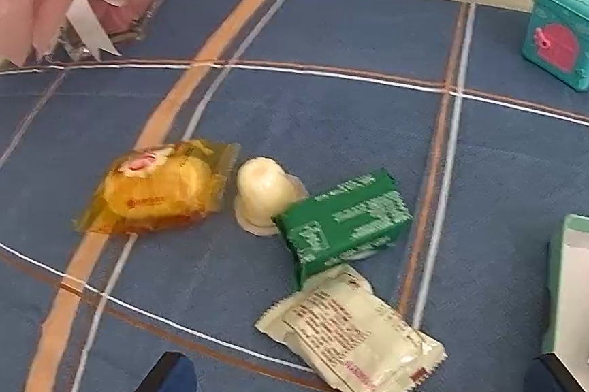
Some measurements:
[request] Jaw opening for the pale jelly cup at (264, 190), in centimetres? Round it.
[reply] 3 centimetres
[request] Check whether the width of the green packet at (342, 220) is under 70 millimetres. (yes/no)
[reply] yes
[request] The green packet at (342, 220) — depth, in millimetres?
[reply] 236 millimetres
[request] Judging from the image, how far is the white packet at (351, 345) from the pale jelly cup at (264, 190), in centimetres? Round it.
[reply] 10 centimetres
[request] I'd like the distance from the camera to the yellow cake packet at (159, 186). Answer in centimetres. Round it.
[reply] 24 centimetres
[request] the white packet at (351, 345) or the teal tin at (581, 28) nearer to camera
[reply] the white packet
